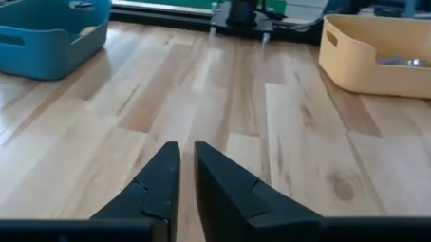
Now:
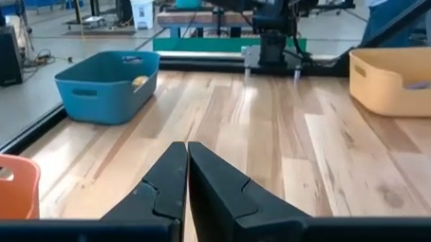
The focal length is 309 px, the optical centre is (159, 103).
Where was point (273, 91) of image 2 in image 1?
[237, 55]
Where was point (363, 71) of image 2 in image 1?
[335, 39]
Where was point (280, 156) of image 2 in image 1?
[228, 130]
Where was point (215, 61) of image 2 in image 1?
[180, 15]
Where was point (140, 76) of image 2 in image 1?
[89, 26]
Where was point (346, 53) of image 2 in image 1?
[321, 18]
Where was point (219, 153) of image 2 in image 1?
[160, 122]
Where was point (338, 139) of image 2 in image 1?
[296, 115]
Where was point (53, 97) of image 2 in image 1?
hidden
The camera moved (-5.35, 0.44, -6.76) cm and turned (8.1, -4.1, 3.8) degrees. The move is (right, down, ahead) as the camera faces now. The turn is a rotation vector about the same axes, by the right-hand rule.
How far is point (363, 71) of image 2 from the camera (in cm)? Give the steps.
In image 1: (335, 39)
Lens distortion: small
Without the rotation = (335, 39) rotated by (-8.1, 4.1, -3.8) degrees = (358, 69)
Shift in x = 358 − 363 = -5 px, too small to triangulate
Estimated depth ≈ 51.7 cm
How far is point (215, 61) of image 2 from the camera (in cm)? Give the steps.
In image 1: (180, 15)
Lens distortion: small
Without the rotation = (180, 15) rotated by (-8.1, 4.1, -3.8) degrees = (197, 58)
Shift in x = 197 − 215 = -18 px
Pixels from centre = 197 − 159 = 38 px
Depth = (focal length × move right − pixels from centre × move ahead) ÷ shift = (309 × (-5.35) − 38 × (-6.76)) ÷ (-18) = (-1653.15 − (-256.88)) ÷ (-18) = -1396.27 ÷ (-18) = 77.6 cm
